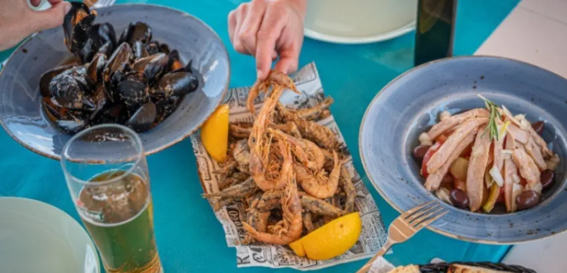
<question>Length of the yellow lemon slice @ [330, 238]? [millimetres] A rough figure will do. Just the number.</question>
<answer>74</answer>
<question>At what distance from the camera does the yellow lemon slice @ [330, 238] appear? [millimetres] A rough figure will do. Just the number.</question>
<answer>840</answer>
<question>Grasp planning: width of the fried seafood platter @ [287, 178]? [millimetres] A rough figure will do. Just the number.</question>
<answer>162</answer>
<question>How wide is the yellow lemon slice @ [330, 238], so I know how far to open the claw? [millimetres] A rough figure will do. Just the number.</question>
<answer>34</answer>
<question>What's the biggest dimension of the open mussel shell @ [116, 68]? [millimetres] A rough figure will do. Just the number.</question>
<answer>67</answer>
